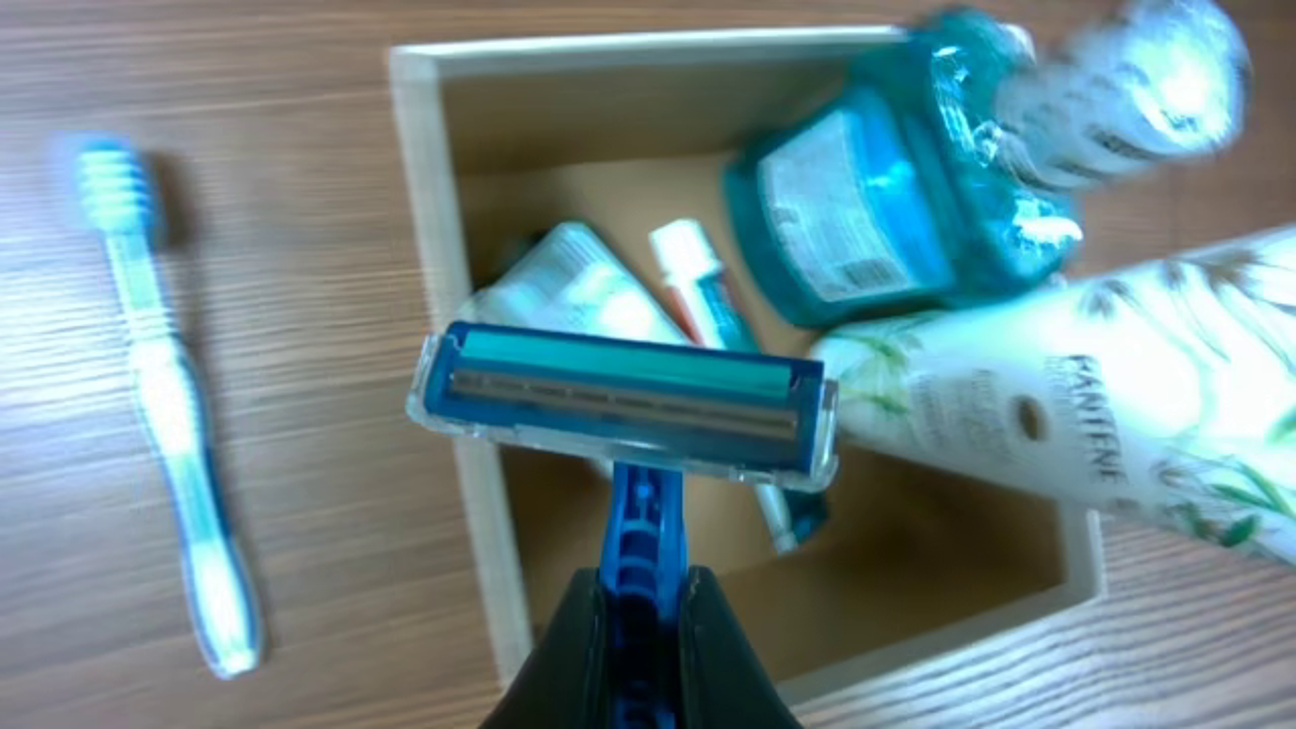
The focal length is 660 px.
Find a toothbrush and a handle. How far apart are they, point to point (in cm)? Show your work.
Toothbrush: at (114, 191), depth ≈ 21.1 cm
Handle: at (223, 600), depth ≈ 22.9 cm
Difference in the image plane ≈ 14.1 cm
Depth difference = 22.9 - 21.1 = 1.8 cm
Distance = sqrt(difference in the image plane^2 + depth difference^2) = sqrt(14.1^2 + 1.8^2) = 14.2 cm
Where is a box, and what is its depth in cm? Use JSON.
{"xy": [588, 128], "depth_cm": 23.0}
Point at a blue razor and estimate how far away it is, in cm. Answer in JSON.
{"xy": [663, 408], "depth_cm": 8.3}
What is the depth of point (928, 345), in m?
0.199
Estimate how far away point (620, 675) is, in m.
0.081
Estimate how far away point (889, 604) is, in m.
0.221
